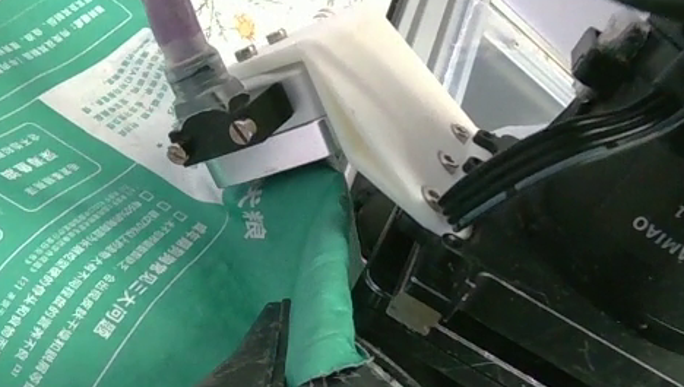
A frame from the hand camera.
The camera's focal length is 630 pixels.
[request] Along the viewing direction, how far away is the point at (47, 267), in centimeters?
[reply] 12.9 cm
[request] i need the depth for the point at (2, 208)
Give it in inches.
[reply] 5.3 in
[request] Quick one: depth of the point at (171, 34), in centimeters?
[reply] 13.1 cm
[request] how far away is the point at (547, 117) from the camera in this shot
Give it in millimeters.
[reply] 691 mm
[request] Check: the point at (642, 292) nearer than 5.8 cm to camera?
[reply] no
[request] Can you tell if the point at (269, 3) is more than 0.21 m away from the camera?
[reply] yes
